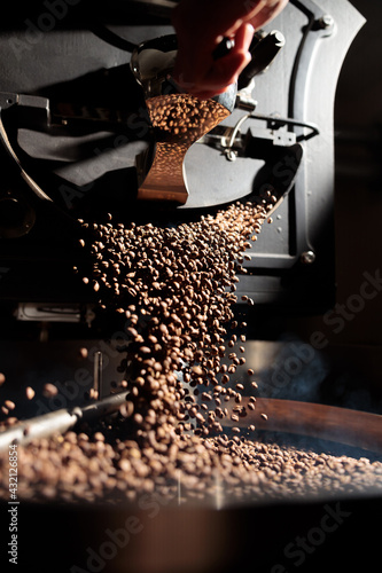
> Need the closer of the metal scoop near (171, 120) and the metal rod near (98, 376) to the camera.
metal scoop
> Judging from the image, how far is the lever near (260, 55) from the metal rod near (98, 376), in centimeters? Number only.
48.2
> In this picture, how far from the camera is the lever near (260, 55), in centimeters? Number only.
95.4
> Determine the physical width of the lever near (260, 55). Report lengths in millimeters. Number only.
31
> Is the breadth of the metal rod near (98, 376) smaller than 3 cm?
Yes
